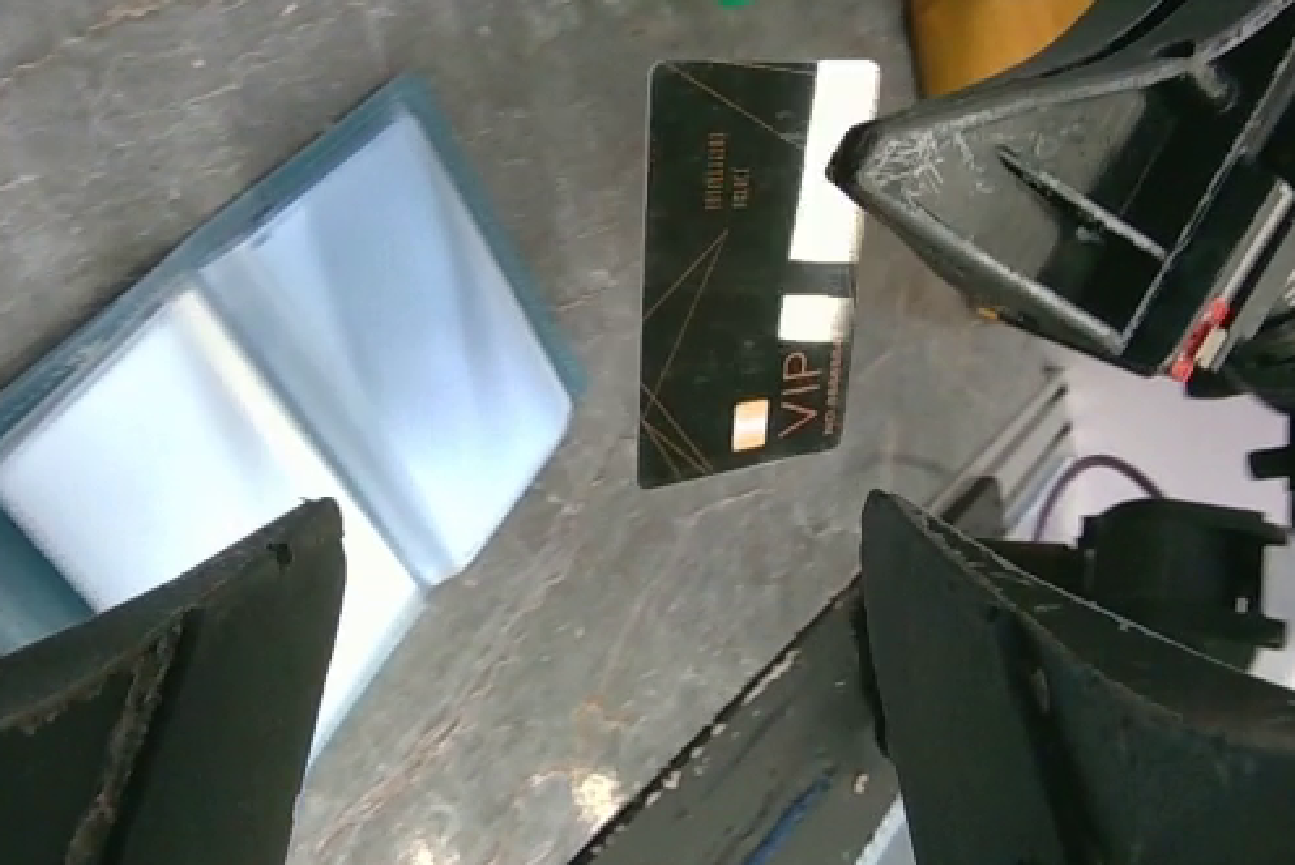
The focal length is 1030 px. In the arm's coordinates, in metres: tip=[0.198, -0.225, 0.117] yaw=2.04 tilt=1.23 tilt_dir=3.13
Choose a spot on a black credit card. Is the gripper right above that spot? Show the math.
Black credit card: at (750, 236)
Spot straight below the gripper: (196, 528)
Gap right in the image ≈ 0.054 m
Gap up in the image ≈ 0.057 m
Image right, in the arm's axes = (cos(yaw), sin(yaw)) = (cos(2.04), sin(2.04)) = (-0.452, 0.892)
Image up, in the arm's axes = (-sin(yaw), cos(yaw)) = (-0.892, -0.452)
Move = gap right × image right + gap up × image up = 0.054 × (-0.452, 0.892) + 0.057 × (-0.892, -0.452) = (-0.075, 0.022) m
Goal = tip + move = (0.198, -0.225) + (-0.075, 0.022) = (0.123, -0.203) m
Distance to move = √((-0.075)² + 0.022²) = 0.078 m
Lined up (within 0.02 m)? 0.078 ≥ 0.02, so no
